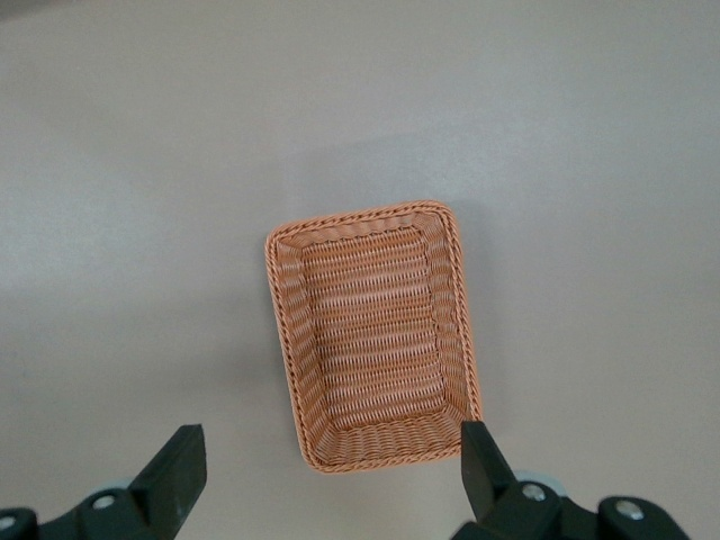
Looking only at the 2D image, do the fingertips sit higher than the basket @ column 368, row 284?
No.
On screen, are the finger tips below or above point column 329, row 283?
In the photo, the finger tips are below point column 329, row 283.
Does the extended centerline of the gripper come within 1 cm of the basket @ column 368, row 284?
No.
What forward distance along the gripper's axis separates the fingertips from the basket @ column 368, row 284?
Close to 44.4 cm.
